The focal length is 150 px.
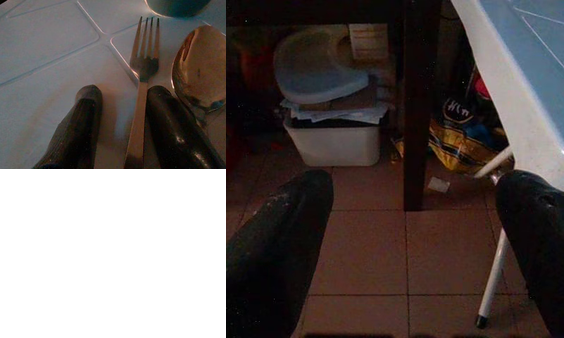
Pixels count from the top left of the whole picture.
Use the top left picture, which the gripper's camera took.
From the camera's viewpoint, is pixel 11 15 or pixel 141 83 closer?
pixel 141 83

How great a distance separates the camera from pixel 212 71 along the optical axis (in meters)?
0.10

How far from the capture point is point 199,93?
0.313 feet

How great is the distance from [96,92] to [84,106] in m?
0.03

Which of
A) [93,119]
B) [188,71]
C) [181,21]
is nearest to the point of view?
[93,119]

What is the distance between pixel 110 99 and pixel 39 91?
53 mm

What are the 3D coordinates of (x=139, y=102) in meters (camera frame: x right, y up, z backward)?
(0.016, -0.011, -0.091)

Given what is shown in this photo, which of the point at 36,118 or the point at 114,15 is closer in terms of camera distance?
the point at 36,118

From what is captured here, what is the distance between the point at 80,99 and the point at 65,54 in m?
0.06

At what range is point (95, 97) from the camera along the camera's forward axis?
0.09 metres

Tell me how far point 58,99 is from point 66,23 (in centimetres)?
8.4

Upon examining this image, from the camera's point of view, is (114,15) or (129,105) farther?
(114,15)

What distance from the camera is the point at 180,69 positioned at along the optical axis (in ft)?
0.32

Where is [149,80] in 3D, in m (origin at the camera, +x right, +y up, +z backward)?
(0.027, 0.003, -0.113)

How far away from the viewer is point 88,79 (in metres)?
0.11

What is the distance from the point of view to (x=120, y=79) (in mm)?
111

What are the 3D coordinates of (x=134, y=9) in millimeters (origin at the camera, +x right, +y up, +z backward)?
(22, 77, -154)

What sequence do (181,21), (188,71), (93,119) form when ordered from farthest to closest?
(181,21) → (188,71) → (93,119)

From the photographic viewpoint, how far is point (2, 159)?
8.5 cm

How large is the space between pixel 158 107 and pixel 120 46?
7.1 cm

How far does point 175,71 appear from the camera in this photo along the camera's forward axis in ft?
0.33

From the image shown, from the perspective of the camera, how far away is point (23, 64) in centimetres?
12.1

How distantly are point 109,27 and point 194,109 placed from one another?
100mm
